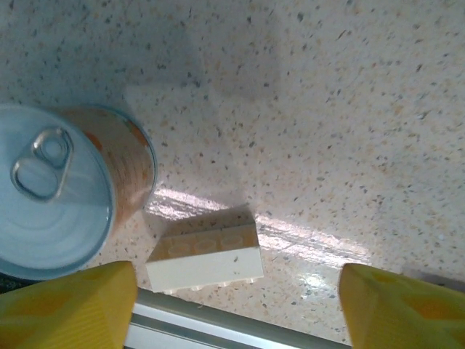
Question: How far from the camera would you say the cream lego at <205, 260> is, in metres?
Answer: Around 0.153 m.

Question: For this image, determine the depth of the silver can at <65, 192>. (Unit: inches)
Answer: 4.6 in.

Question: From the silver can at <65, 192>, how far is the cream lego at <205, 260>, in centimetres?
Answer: Just about 7.7 cm.

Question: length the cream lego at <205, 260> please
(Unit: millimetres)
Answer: 63 mm, roughly.

